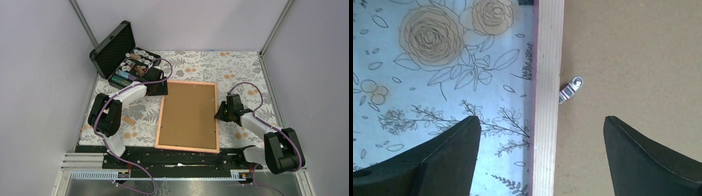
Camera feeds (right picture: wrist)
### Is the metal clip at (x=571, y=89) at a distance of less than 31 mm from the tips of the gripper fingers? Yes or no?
no

